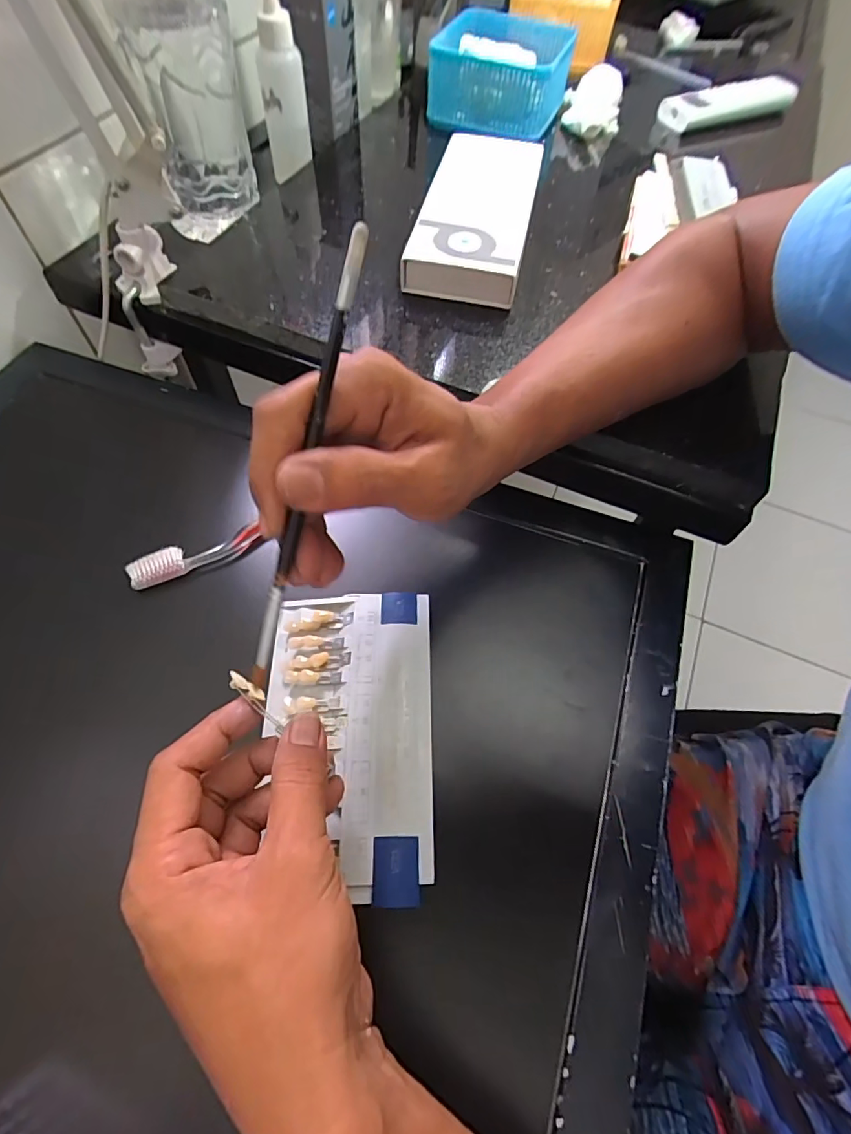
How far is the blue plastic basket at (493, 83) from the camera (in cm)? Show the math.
Opposite edges: (428, 62), (566, 88)
Physical size across the line of sight ≈ 15.7 cm
Size in pixels = √((566 - 428)² + (88 - 62)²) = 140 px
Focal length ≈ 510 px
Depth = focal length × physical size / size in pixels = 510 × 15.7 / 140 = 57.2 cm
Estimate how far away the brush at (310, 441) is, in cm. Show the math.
Opposite edges: (363, 222), (256, 687)
Physical size across the line of sight ≈ 19.4 cm
Size in pixels = √((363 - 256)² + (687 - 222)²) = 477 px
Depth = focal length × physical size / size in pixels = 510 × 19.4 / 477 = 20.7 cm
